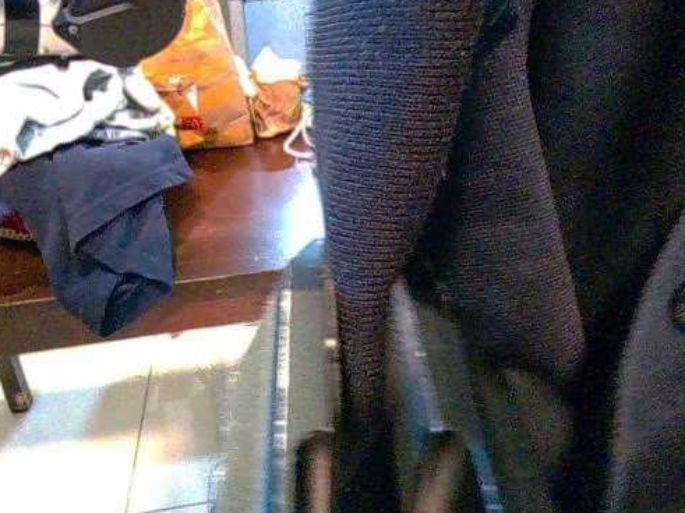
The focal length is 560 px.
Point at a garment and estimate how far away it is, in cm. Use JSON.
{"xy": [89, 202], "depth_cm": 57.4}
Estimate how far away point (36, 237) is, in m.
0.559
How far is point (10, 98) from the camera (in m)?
0.599
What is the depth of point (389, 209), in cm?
8.0
